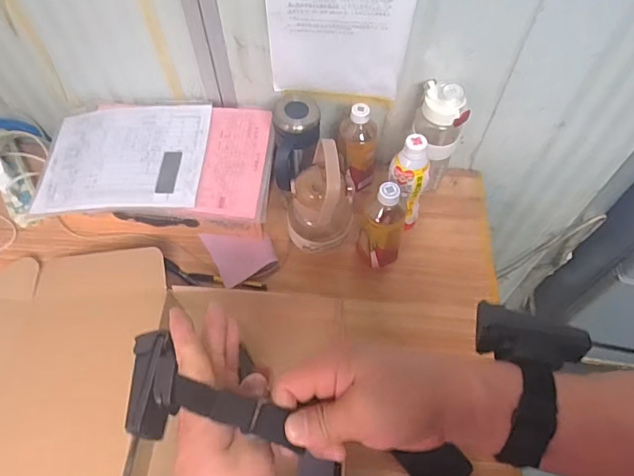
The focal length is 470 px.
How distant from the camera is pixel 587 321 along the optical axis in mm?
1341

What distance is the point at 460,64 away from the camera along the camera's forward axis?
0.730 metres

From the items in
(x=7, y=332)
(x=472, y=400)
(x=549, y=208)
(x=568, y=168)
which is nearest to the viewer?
(x=472, y=400)

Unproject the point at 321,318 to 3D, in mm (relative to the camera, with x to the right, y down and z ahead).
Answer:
(7, 124, 718)

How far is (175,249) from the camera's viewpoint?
32.41 inches

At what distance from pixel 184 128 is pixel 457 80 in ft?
1.534

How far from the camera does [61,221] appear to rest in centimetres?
85.1

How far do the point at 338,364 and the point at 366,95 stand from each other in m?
0.592

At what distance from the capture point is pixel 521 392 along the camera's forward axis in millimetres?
313

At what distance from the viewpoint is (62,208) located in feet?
2.524

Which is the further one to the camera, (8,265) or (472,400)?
(8,265)

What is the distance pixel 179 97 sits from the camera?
2.737 ft

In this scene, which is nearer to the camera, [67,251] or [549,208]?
[67,251]

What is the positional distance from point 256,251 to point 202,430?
1.708ft

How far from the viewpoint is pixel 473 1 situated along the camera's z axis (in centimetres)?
64.4

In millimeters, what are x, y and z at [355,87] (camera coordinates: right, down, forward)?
(65, -254, 788)

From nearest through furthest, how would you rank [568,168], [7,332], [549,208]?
1. [7,332]
2. [568,168]
3. [549,208]

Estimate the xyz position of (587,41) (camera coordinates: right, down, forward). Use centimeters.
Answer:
(38.3, -27.8, 66.1)

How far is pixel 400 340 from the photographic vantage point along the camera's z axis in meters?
0.709

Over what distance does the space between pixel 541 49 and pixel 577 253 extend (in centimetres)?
72.2

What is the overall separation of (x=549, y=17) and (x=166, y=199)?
624mm

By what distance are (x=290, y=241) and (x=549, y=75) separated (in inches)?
19.22

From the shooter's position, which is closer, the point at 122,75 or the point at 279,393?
the point at 279,393
